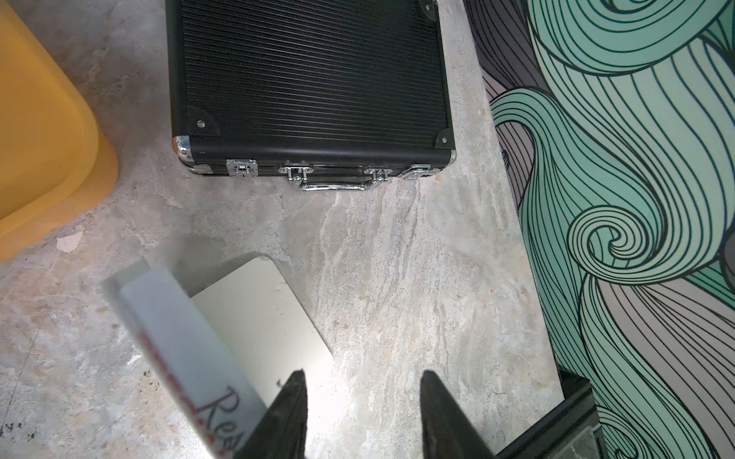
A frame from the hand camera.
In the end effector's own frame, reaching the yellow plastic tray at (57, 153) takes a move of twenty-seven centimetres left, four centimetres up and seventeen centimetres forward.
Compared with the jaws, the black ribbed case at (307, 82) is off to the left.
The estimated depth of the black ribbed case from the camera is twenty-six centimetres.
